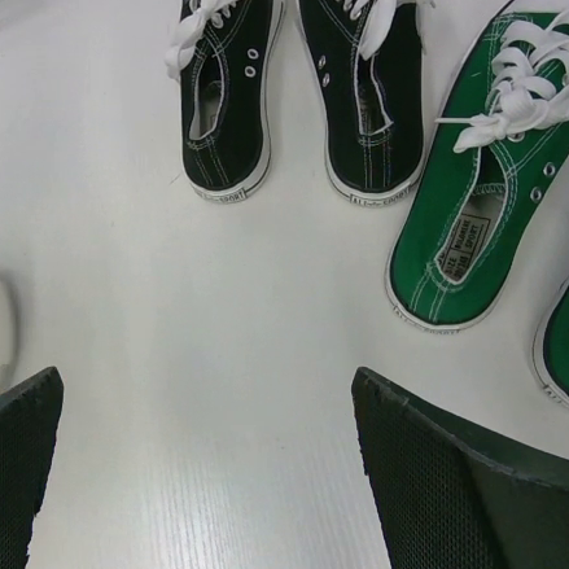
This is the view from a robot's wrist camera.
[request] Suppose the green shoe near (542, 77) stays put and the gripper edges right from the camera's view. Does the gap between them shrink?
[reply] yes
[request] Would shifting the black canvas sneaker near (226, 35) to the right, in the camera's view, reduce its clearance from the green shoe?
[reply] yes
